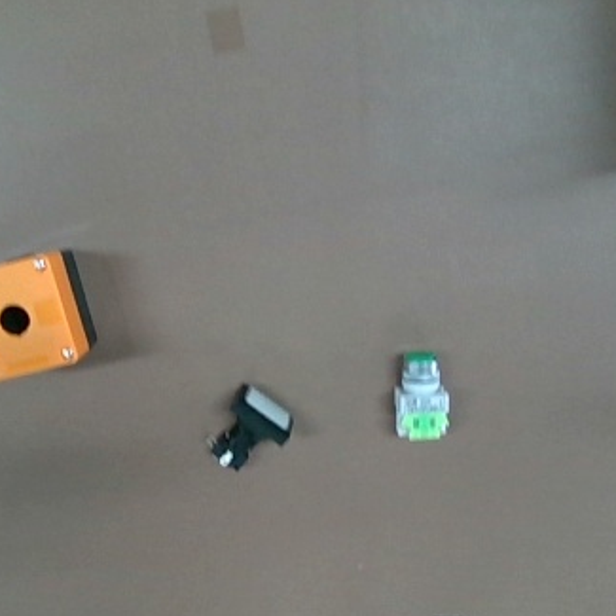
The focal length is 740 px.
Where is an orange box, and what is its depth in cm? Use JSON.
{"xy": [25, 315], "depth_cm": 51.6}
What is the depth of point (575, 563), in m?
0.616
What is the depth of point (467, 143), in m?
0.537
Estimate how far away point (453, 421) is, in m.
0.587
